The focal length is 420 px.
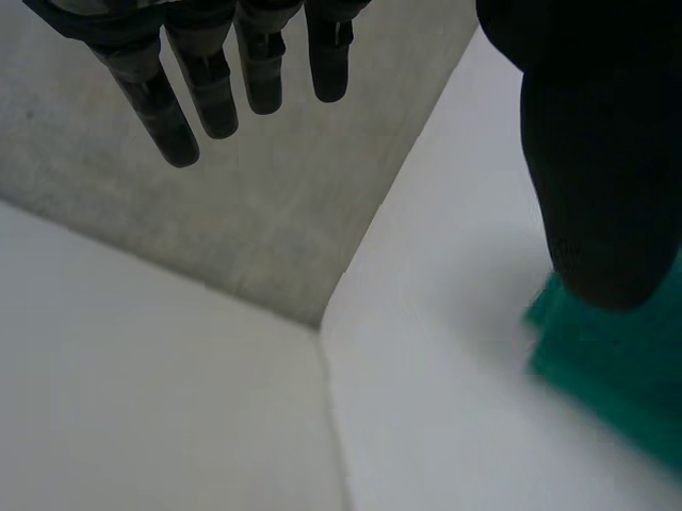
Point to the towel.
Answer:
[619, 384]

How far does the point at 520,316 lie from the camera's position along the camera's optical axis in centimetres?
26.5

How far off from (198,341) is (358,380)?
19.1cm

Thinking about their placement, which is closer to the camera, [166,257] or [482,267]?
[482,267]

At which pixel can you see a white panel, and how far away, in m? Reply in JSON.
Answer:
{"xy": [139, 384], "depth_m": 0.376}

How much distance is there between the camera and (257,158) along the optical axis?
23.24 inches

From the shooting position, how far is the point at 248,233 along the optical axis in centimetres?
62.2

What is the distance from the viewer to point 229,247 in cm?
62.3

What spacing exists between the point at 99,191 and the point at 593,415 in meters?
0.611

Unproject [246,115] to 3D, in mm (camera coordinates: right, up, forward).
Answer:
(-130, 197, 571)

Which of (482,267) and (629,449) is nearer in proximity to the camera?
(629,449)

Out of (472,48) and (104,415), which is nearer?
(104,415)

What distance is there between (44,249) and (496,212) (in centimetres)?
51.3

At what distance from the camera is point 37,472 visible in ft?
0.875

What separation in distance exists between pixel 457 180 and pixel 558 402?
26.6cm

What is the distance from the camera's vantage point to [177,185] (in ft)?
1.919

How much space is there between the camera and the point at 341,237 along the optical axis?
645 millimetres

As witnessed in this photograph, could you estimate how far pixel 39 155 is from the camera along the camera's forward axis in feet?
1.791

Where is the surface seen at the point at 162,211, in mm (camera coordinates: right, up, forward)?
(-255, 68, 592)
